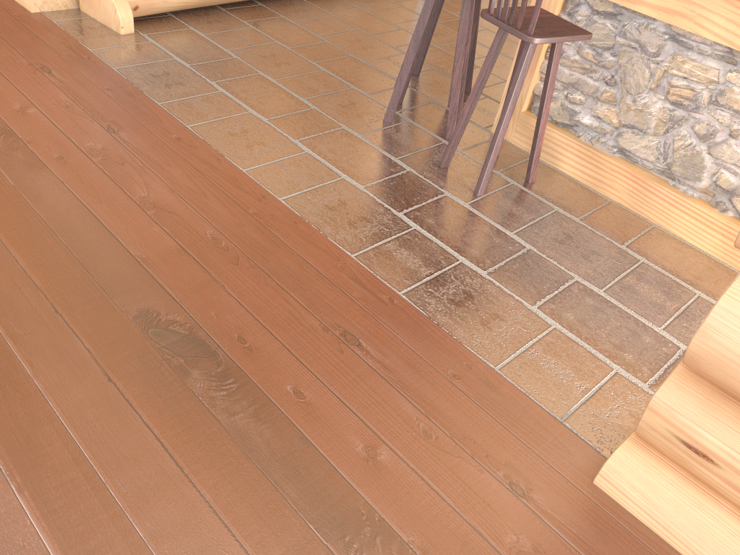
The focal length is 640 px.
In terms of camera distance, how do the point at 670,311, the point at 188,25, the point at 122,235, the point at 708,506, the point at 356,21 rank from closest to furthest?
the point at 708,506 < the point at 122,235 < the point at 670,311 < the point at 188,25 < the point at 356,21

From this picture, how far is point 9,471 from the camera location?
1.82 metres

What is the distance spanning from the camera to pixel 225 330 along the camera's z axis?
2.37 meters

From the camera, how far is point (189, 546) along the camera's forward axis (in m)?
1.74

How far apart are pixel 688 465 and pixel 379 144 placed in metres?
2.38

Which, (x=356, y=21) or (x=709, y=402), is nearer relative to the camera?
(x=709, y=402)

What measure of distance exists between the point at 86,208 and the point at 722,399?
2.54 meters

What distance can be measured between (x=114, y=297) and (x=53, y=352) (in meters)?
0.32

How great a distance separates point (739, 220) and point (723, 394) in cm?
171

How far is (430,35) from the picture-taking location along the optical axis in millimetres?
4369

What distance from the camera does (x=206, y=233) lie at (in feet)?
9.18

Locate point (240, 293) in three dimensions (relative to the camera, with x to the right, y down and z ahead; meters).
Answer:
(-0.51, 0.06, 2.54)

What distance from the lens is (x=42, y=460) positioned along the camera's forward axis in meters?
1.86

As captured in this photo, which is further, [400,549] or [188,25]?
[188,25]

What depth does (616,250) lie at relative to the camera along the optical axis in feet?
10.6

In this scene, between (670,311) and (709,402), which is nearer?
(709,402)

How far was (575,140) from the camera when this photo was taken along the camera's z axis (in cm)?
367

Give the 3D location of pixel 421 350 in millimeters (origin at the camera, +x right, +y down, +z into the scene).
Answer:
(198, 281, 2458)

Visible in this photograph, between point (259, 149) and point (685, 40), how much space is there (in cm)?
221

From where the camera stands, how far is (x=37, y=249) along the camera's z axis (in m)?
2.55

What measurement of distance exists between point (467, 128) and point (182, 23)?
2.24 m

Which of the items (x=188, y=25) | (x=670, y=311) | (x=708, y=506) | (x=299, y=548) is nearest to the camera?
(x=299, y=548)

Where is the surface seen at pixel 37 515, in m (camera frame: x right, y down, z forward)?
(-0.90, 0.65, 1.74)
